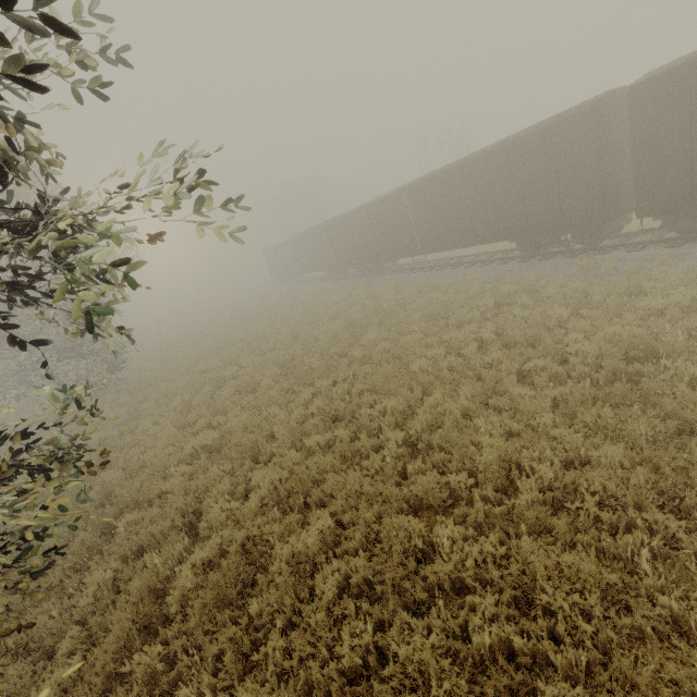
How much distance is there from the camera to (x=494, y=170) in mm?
14016

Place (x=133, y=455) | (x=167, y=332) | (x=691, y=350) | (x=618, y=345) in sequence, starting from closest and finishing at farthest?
(x=691, y=350) < (x=618, y=345) < (x=133, y=455) < (x=167, y=332)

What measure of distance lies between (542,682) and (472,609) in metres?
0.95

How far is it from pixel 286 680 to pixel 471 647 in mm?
2195

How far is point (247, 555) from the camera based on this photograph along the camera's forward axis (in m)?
5.63

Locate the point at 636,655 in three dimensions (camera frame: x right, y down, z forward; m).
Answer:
(2.71, 2.89, 3.28)

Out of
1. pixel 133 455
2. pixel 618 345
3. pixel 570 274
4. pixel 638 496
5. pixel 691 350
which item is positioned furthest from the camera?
pixel 570 274

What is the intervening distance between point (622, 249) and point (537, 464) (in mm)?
11132

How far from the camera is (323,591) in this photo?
185 inches

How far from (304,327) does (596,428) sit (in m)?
15.0

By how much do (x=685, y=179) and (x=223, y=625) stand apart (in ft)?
48.3

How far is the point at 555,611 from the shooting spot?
11.5 ft

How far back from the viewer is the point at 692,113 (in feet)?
29.5

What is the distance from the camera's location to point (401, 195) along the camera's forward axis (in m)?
19.0

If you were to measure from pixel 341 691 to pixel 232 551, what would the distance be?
101 inches

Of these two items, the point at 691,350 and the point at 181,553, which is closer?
the point at 181,553

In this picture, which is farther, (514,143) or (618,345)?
(514,143)

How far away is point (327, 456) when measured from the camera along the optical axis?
6734 mm

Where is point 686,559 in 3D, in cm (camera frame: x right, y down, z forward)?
(364, 227, 375)

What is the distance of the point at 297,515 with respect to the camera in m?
6.12

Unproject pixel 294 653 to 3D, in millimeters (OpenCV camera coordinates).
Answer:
(-582, 3299, 3764)

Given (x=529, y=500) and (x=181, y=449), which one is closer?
(x=529, y=500)

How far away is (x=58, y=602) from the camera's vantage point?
19.2 feet
